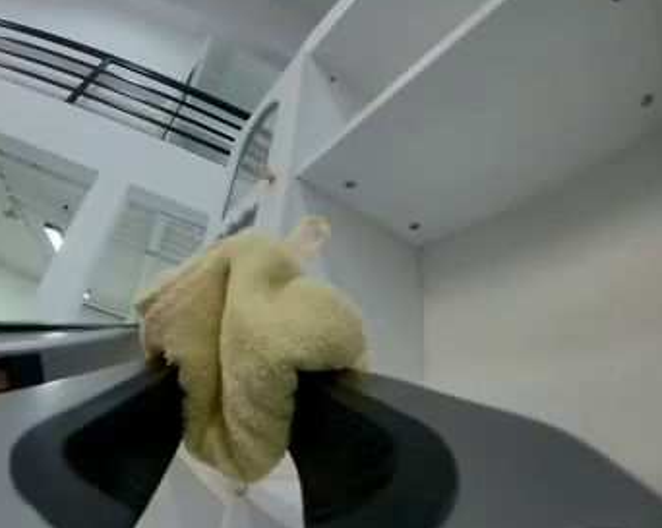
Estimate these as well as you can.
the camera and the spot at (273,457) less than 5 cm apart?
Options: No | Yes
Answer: No
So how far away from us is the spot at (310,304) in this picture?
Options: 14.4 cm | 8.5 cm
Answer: 8.5 cm
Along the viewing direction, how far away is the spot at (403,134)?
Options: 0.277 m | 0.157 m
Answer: 0.277 m
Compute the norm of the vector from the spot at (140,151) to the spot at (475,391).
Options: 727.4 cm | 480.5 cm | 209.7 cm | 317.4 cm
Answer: 209.7 cm
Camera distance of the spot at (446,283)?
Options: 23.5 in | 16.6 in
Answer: 16.6 in
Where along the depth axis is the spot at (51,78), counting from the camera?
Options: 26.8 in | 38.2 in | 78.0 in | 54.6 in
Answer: 54.6 in
